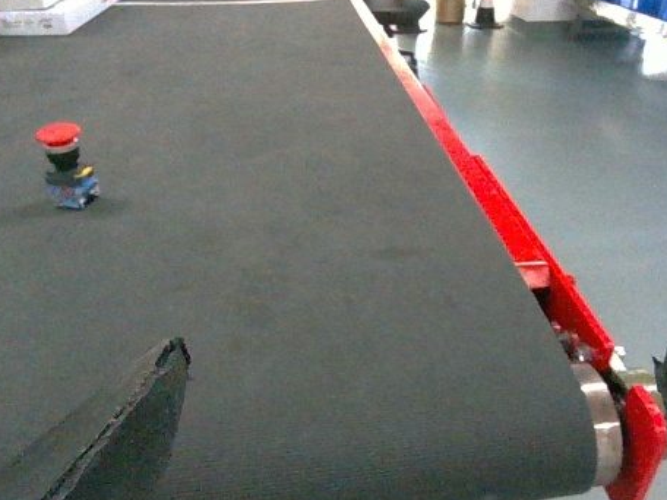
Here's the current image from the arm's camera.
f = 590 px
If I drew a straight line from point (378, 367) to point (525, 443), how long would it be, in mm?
Approx. 107 millimetres

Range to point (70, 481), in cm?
Approx. 7.1 centimetres

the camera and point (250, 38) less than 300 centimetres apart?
Yep

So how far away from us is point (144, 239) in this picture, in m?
Approx. 0.548 metres

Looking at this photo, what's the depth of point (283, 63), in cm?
Approx. 101.8 centimetres

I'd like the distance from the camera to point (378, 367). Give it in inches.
Approx. 16.1 inches

